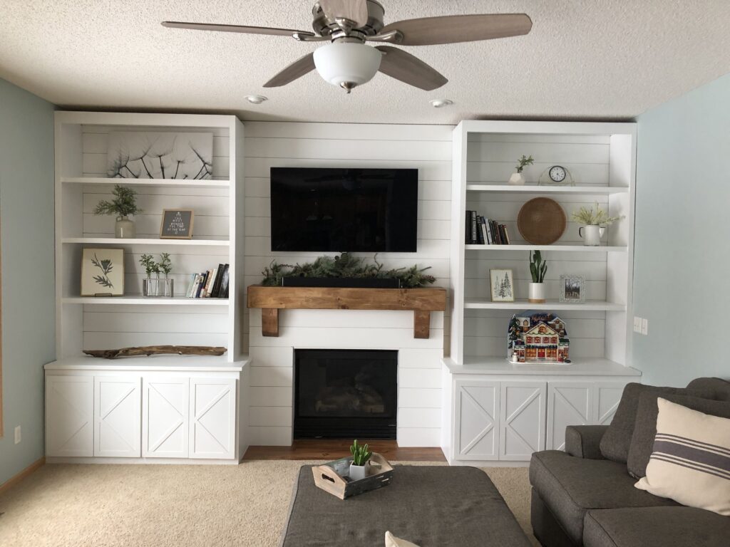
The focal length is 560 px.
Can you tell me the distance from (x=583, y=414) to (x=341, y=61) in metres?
3.13

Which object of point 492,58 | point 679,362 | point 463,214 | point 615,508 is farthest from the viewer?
point 463,214

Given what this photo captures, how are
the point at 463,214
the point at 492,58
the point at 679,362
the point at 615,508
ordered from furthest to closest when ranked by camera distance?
the point at 463,214 > the point at 679,362 > the point at 492,58 > the point at 615,508

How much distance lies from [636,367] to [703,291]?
97 cm

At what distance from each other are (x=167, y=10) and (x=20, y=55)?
3.68ft

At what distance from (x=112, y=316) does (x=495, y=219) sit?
3.07m

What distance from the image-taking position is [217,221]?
4297mm

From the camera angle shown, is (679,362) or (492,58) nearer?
(492,58)

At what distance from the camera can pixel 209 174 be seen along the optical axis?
414cm

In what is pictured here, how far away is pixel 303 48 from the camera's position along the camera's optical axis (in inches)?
107

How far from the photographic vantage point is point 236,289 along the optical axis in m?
4.07

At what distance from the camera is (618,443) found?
2.83 metres

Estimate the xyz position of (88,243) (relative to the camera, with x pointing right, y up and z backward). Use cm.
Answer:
(-203, 22, -407)

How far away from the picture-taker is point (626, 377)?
3863mm

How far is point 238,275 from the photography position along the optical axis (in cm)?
414

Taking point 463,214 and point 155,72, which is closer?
point 155,72

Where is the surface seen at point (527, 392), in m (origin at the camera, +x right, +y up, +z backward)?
(1.14, -0.83, -3.88)

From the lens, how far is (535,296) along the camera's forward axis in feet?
13.5

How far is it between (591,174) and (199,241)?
3037 millimetres

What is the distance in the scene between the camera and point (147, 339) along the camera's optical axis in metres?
4.32

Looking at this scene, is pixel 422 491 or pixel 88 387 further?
pixel 88 387

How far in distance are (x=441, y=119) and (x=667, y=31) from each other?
6.16 feet

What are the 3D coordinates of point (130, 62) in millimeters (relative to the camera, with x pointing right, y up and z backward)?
(-1233, 1113, -2924)
